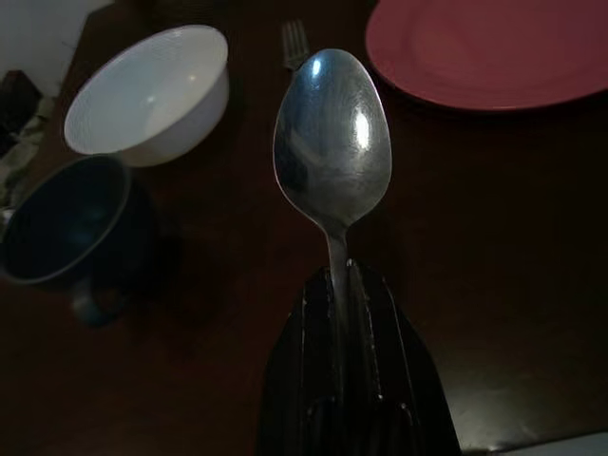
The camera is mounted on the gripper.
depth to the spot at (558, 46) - 242mm
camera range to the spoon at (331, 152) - 120mm
